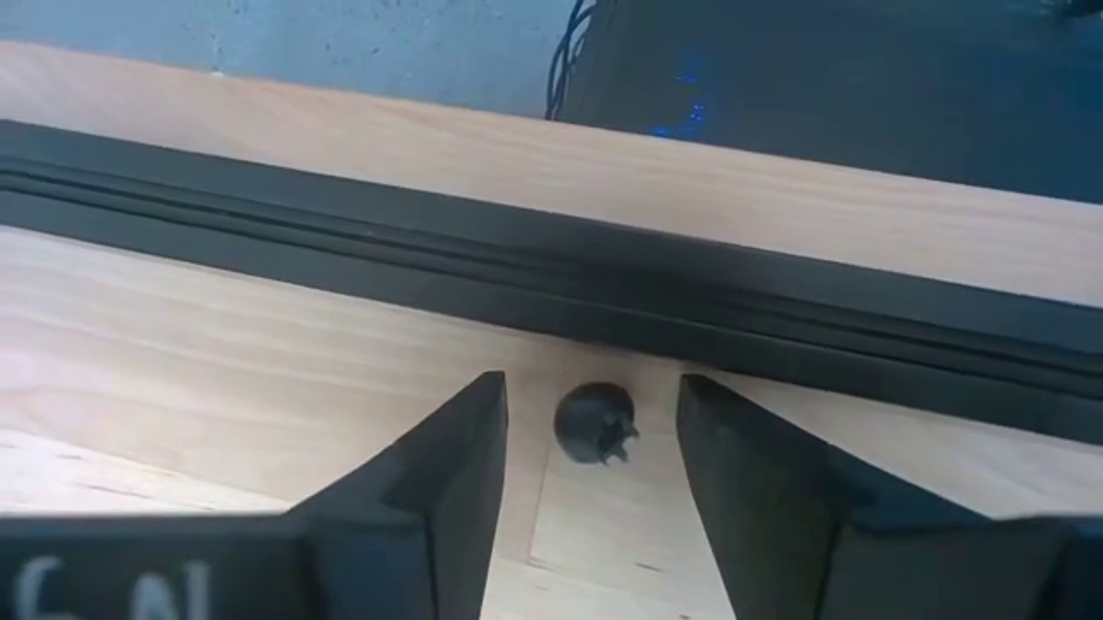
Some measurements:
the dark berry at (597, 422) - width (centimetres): 1.3
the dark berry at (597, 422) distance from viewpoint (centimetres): 9.0
